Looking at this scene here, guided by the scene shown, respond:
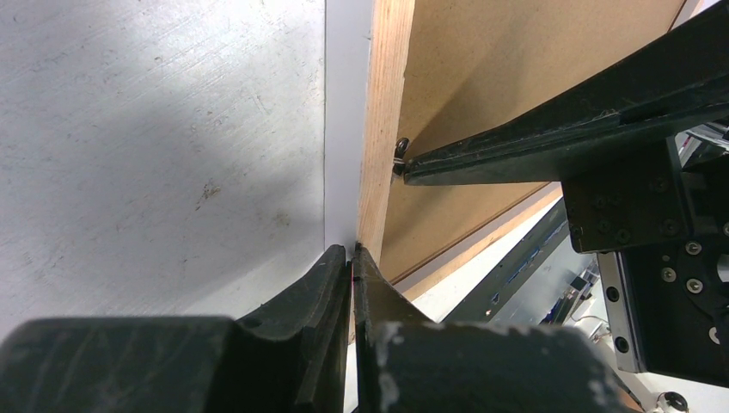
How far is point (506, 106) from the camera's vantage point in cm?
18.9

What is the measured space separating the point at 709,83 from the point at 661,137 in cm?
2.7

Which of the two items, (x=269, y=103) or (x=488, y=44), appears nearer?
(x=269, y=103)

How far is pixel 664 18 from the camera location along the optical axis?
282mm

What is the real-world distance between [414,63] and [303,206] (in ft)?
0.217

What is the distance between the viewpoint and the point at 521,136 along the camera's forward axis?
12.7 cm

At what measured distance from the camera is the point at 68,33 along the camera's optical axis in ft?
0.242

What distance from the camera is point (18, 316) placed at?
96mm

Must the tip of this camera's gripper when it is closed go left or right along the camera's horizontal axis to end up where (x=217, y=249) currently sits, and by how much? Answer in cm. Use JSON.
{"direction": "left", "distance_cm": 4.5}

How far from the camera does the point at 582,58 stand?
0.721 feet

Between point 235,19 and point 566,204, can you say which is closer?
point 235,19

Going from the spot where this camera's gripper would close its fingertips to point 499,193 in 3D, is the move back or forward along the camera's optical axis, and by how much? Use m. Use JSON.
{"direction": "forward", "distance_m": 0.088}

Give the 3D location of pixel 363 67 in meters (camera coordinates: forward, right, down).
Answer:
(0.105, 0.000, -0.040)

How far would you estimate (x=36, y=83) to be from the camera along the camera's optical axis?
0.244 feet

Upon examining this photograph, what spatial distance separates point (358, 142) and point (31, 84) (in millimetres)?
80

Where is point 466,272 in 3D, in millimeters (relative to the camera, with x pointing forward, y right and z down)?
(315, 88, 52)

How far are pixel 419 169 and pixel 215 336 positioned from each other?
4.86 inches

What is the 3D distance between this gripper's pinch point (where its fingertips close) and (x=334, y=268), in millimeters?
34

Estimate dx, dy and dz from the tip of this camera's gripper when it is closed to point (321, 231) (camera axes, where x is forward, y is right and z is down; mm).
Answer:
(10, -13, -8)

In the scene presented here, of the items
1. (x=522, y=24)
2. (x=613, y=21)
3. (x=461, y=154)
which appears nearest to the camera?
(x=461, y=154)

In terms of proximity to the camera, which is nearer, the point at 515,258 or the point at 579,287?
the point at 515,258

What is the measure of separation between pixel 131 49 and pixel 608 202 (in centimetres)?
16.8

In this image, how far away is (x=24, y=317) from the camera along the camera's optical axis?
0.319 ft

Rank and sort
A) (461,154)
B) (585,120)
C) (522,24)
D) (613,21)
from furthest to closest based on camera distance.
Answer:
(613,21)
(522,24)
(461,154)
(585,120)

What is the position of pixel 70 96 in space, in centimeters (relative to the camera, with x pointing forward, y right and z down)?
(7.9, -6.3, -2.5)

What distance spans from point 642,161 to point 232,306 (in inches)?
6.51

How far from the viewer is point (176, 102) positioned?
0.094 meters
